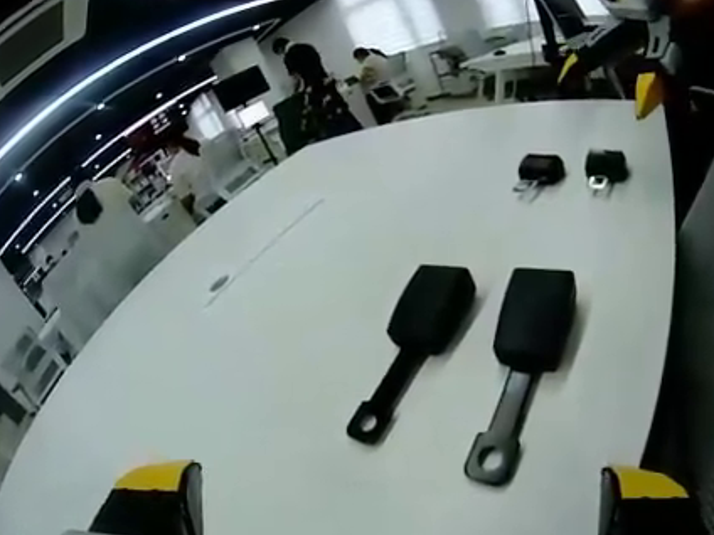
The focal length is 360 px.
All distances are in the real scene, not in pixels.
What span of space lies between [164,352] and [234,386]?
231 mm

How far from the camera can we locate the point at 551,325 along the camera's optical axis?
202 millimetres

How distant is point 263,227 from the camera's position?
694 mm

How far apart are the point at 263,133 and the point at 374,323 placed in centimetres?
334.2

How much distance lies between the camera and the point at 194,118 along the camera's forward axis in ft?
16.600

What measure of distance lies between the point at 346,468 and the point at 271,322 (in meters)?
0.222

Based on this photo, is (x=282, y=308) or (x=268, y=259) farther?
(x=268, y=259)

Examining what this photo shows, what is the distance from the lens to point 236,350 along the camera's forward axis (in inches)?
15.72

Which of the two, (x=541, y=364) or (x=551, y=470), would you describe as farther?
(x=541, y=364)

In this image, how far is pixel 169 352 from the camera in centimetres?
48.5

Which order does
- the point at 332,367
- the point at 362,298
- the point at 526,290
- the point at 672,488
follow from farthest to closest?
the point at 362,298, the point at 332,367, the point at 526,290, the point at 672,488

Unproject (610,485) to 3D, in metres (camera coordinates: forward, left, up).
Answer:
(0.070, -0.073, -0.063)

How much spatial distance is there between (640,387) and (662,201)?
0.230m

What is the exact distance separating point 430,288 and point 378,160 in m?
0.481

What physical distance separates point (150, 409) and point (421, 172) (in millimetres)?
537

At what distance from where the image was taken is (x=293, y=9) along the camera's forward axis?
4820 millimetres

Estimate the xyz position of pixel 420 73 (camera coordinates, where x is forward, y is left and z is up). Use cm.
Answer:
(378.3, -69.1, 235.2)

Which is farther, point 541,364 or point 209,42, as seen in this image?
point 209,42

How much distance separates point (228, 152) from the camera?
284.3 centimetres

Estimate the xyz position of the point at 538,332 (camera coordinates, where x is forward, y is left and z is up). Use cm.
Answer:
(20.6, -11.6, -4.1)

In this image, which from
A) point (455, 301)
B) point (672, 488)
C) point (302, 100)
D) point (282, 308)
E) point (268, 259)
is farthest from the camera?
point (302, 100)

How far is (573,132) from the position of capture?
1.525 feet

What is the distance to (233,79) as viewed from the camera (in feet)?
10.112
